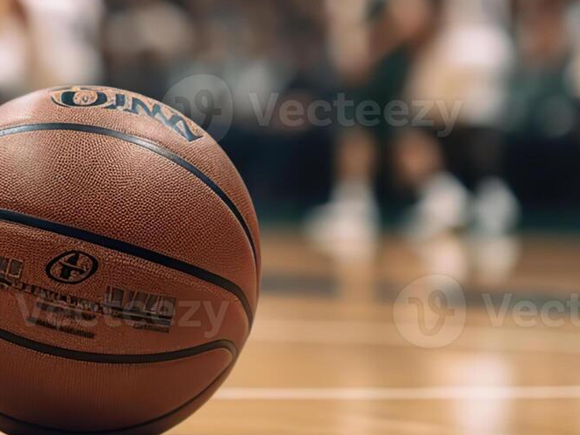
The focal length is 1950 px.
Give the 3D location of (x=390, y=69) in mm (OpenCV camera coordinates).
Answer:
(792, -1163, 15378)

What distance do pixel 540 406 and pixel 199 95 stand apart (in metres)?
14.1

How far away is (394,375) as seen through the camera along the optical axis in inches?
237

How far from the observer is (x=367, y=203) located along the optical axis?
1472 cm

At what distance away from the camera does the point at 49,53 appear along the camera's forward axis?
14.4 m

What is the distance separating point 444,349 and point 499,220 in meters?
7.78

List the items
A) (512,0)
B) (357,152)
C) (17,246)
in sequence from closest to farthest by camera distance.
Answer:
(17,246) < (357,152) < (512,0)

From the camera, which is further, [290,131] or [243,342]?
[290,131]

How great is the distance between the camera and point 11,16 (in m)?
13.0

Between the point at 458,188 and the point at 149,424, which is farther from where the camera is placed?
the point at 458,188

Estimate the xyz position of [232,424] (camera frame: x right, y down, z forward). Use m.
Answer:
(-0.14, 0.51, 4.83)

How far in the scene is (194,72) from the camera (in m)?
19.8

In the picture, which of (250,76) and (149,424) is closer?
(149,424)

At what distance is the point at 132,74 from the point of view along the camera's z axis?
20.0 metres

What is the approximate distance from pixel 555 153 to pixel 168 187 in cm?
1326

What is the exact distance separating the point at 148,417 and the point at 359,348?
279 cm

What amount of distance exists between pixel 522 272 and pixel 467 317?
259 centimetres

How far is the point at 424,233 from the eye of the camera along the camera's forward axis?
1444 centimetres

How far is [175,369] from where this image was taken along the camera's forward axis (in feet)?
13.3

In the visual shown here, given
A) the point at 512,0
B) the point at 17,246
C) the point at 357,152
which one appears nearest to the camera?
the point at 17,246

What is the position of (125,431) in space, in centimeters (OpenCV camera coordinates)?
(-35, 45, 411)

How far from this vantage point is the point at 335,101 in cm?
1733

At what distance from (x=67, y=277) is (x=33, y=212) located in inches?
6.2
